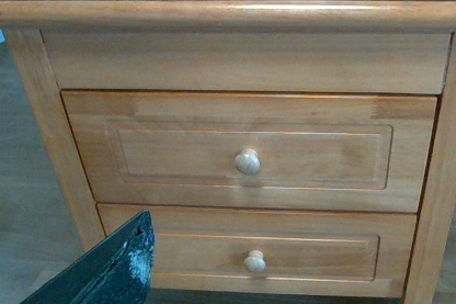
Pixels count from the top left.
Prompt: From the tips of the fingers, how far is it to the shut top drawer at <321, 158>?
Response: 0.353m.

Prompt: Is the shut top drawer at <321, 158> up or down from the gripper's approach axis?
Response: Down.

